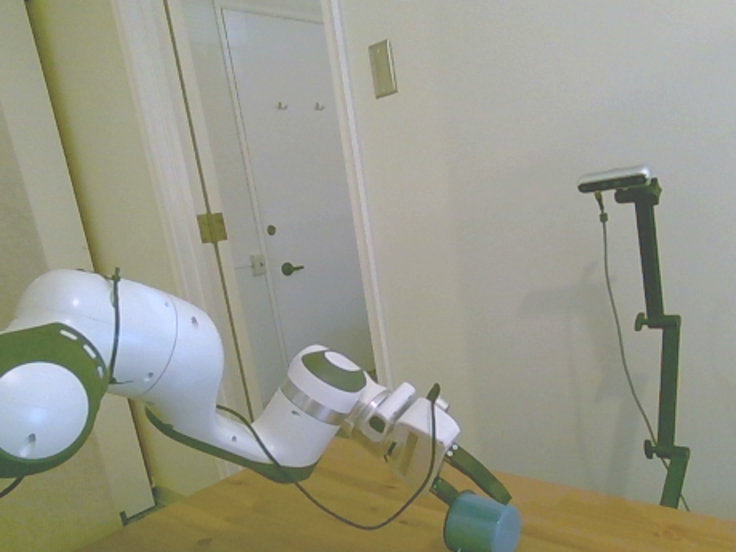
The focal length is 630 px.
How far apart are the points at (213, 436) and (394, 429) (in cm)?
23.1
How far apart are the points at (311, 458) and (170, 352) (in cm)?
27.0
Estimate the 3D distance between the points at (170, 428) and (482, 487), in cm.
38.4
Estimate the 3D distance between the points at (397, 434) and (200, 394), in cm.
27.6
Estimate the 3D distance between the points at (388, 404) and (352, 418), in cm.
7.1
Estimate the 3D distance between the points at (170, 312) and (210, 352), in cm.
5.4
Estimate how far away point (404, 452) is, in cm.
87.6
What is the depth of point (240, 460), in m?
0.75
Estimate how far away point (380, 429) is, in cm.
83.1
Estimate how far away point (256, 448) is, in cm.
76.5
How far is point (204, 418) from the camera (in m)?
0.67
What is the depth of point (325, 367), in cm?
78.1
